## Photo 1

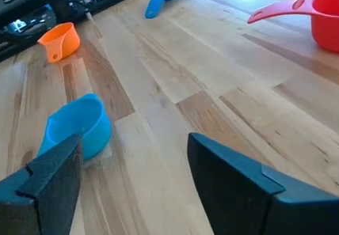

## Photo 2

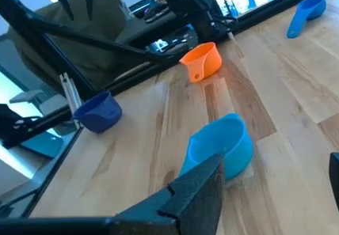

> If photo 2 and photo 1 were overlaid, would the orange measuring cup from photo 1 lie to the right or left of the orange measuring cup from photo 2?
left
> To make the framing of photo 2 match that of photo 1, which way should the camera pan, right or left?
right
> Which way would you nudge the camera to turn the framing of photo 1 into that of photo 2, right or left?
left
